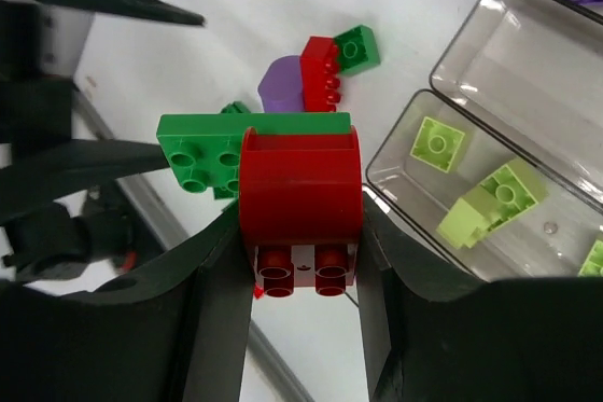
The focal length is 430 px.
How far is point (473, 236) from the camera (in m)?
0.274
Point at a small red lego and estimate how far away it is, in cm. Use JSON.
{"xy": [318, 57], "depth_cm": 32.1}
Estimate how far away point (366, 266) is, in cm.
10.0
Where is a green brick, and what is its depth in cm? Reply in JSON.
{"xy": [359, 56], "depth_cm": 34.7}
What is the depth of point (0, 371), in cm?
3.4
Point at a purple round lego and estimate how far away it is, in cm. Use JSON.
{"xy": [280, 89], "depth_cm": 34.9}
